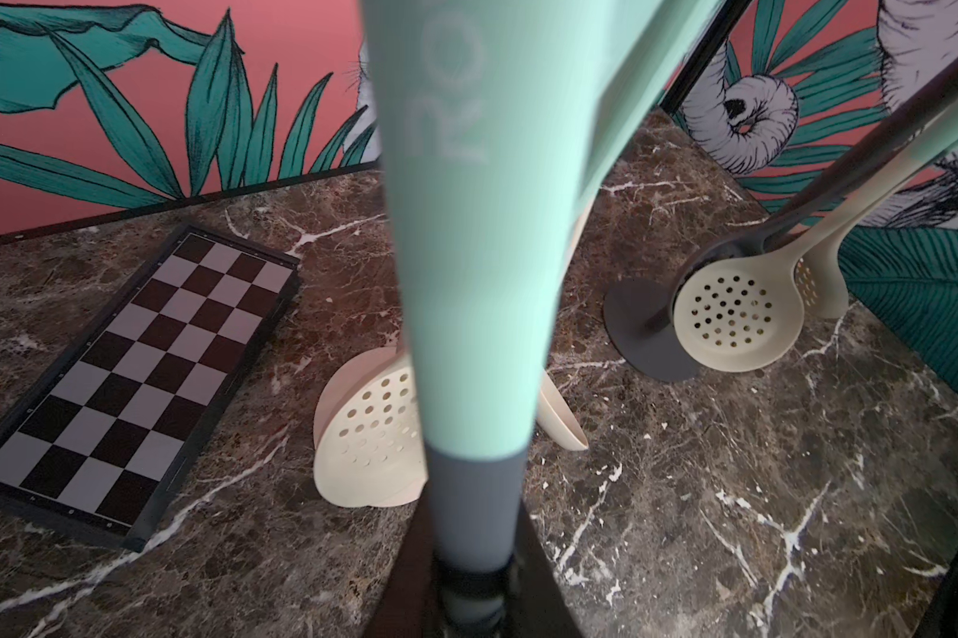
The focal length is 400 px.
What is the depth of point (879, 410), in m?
0.524
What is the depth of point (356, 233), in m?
0.495
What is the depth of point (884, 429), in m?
0.510
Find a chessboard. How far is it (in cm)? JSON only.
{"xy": [84, 462], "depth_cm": 28.8}
